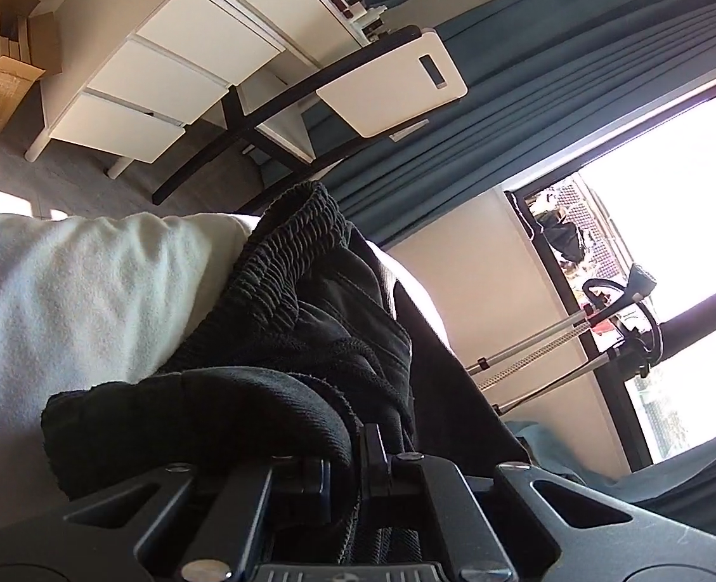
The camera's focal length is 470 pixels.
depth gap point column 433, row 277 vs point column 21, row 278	1.67 m
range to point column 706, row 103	1.55 m
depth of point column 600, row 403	1.60 m
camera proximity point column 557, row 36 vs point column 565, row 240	Point column 557, row 36
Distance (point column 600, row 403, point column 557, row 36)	1.43 m
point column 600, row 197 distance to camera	1.78 m
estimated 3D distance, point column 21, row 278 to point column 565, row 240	1.99 m
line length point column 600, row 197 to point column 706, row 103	0.71 m
